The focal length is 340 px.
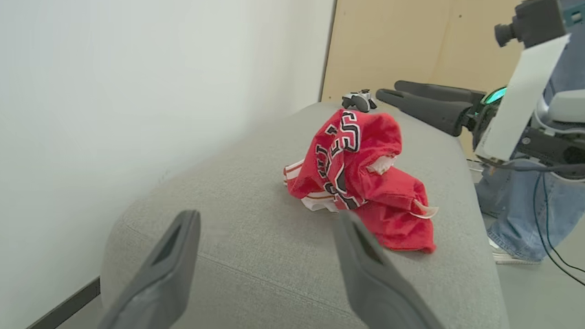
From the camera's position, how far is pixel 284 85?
5.301 feet

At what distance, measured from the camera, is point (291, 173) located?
518mm

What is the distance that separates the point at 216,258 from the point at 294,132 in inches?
18.24

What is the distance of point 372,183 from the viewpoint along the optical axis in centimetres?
41.5

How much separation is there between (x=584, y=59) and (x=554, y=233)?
52.0cm

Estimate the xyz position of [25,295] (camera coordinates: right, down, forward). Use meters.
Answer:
(-0.522, 0.252, 0.585)

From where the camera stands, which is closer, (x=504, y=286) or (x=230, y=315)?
(x=230, y=315)

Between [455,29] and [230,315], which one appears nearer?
[230,315]

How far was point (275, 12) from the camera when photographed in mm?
1366

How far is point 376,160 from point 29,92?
57.9 centimetres

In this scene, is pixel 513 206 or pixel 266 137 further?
pixel 513 206

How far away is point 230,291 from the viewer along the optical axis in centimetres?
39.9

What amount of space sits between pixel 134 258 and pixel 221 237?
0.426ft

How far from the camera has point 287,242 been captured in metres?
0.434

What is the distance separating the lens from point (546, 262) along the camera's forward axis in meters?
1.147

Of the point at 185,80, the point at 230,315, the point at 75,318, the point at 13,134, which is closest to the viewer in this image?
the point at 230,315

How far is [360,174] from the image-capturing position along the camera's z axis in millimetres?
407

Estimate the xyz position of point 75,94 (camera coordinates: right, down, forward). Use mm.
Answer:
(-419, -137, 626)

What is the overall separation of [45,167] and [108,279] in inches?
10.99

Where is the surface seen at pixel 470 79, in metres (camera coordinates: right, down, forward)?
(0.976, -0.466, 1.918)

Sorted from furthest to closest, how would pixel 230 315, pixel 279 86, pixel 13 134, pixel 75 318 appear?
pixel 279 86, pixel 75 318, pixel 13 134, pixel 230 315

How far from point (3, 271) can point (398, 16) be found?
202.5 centimetres

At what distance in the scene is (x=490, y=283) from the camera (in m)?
0.433
